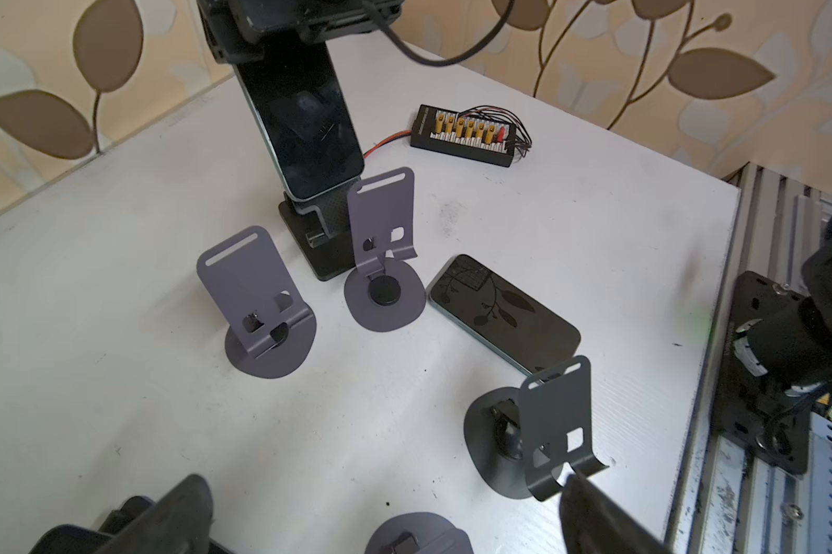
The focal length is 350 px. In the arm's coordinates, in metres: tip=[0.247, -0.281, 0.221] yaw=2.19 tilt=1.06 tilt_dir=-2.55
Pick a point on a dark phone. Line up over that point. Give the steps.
Dark phone: pixel (312, 128)
Spot straight below the gripper: (372, 527)
Gap right in the image ≈ -0.055 m
Gap up in the image ≈ 0.240 m
Image right, in the arm's axes = (cos(yaw), sin(yaw)) = (cos(2.19), sin(2.19)) = (-0.580, 0.814)
Image up, in the arm's axes = (-sin(yaw), cos(yaw)) = (-0.814, -0.580)
Move = gap right * image right + gap up * image up = -0.055 * (-0.580, 0.814) + 0.240 * (-0.814, -0.580) = (-0.163, -0.184) m
Target = tip + move = (0.247, -0.281) + (-0.163, -0.184) = (0.084, -0.465) m
Length of the move = sqrt((-0.163)^2 + (-0.184)^2) = 0.246 m
Lined up before the move (within 0.02 m)? 0.246 >= 0.02, so no
